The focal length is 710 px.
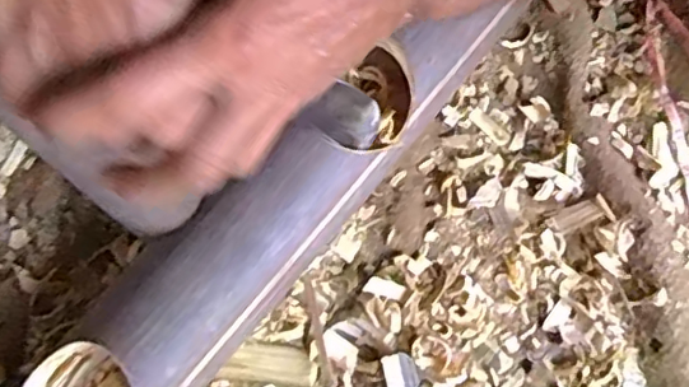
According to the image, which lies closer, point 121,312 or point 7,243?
point 121,312

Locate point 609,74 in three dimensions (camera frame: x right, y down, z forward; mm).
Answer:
(185, -83, 480)

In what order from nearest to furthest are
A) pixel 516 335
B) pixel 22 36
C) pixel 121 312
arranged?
1. pixel 22 36
2. pixel 121 312
3. pixel 516 335

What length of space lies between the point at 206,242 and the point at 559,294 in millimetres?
225

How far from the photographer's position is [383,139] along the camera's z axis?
436 mm

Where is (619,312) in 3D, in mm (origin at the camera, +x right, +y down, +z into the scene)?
(177, 75, 452)

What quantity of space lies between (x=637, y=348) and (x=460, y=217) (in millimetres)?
137

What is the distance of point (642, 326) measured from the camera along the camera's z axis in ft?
1.465

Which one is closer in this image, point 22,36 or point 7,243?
point 22,36

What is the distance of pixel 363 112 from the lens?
391 millimetres

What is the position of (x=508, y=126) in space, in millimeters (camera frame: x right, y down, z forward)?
(114, -47, 482)

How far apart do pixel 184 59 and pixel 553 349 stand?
0.303m

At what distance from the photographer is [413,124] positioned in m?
0.433

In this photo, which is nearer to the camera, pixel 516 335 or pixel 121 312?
pixel 121 312

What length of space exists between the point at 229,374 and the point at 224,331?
0.217 feet

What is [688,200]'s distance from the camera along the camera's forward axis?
1.521 ft

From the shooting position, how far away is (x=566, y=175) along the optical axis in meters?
0.469

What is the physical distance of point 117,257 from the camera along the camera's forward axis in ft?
1.583

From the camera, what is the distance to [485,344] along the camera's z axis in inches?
17.93

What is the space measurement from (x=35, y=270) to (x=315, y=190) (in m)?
0.202

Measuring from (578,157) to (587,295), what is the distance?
91mm

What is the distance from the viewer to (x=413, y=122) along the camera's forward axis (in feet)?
1.423

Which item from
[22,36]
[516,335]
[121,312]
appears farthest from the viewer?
[516,335]
